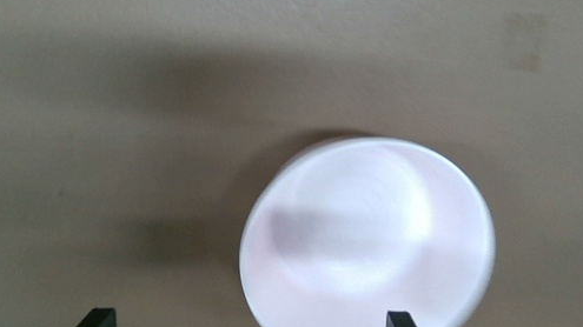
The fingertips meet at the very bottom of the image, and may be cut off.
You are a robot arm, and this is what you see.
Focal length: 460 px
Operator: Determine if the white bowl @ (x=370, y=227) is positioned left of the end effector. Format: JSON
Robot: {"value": false}
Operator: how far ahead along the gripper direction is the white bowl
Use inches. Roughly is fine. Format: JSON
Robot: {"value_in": 4}
